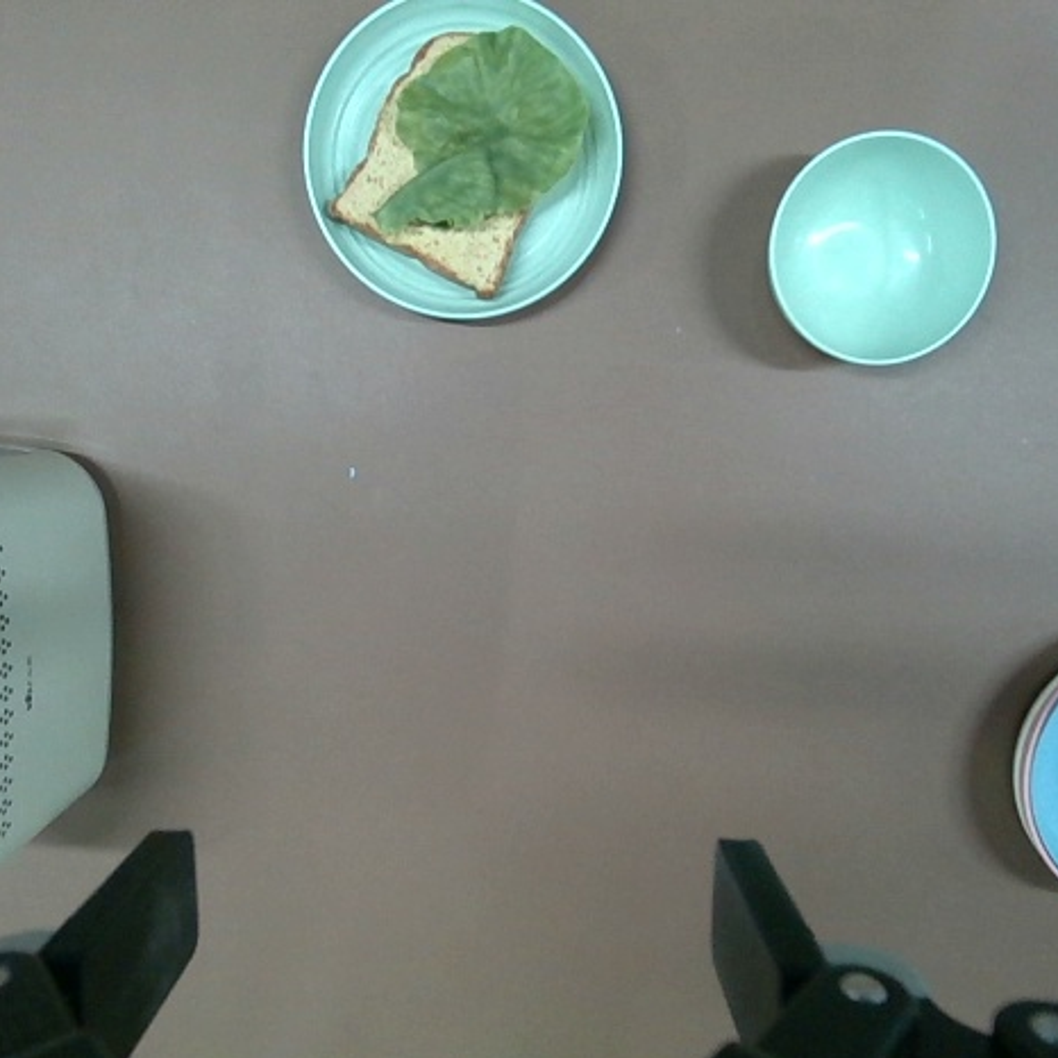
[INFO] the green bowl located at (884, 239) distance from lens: 55.7 cm
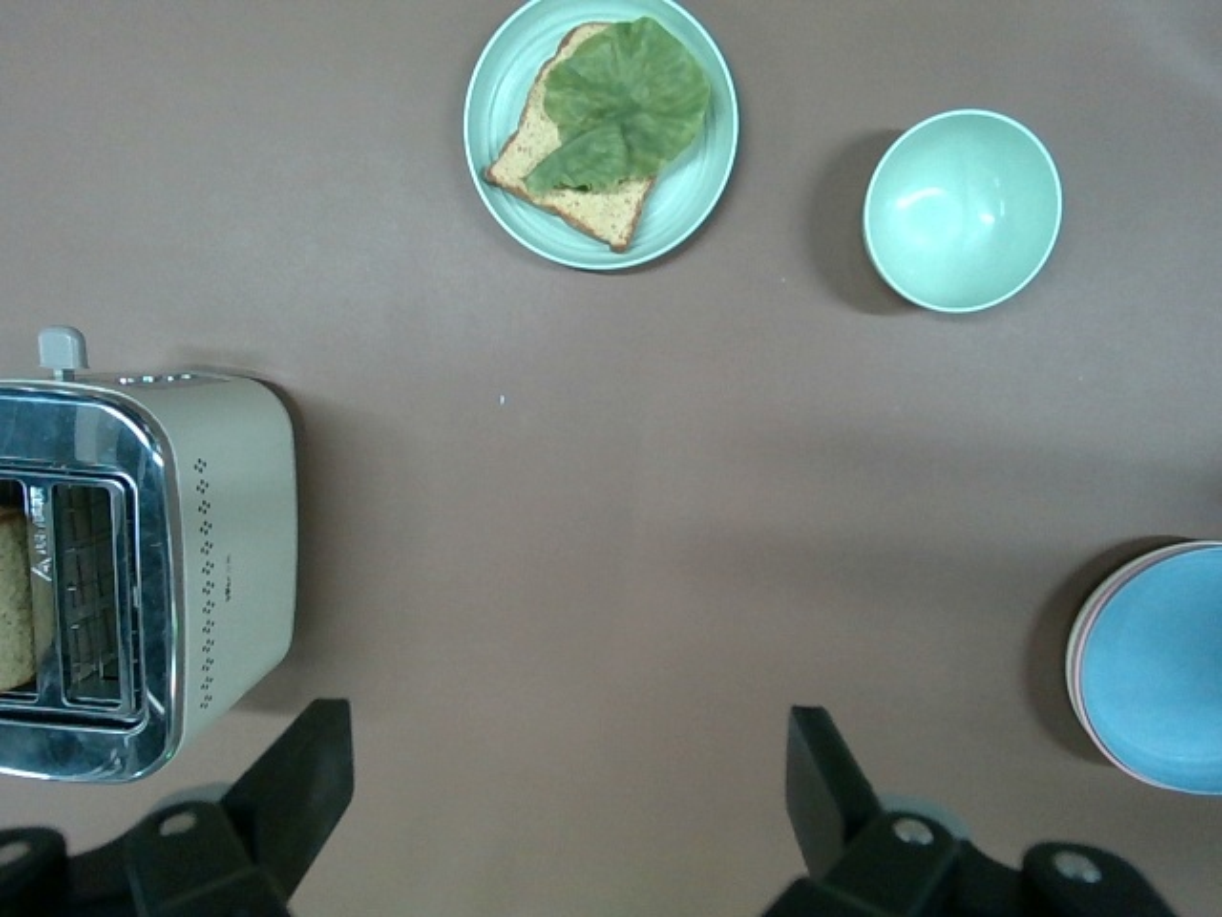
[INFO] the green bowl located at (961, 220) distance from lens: 54.6 cm
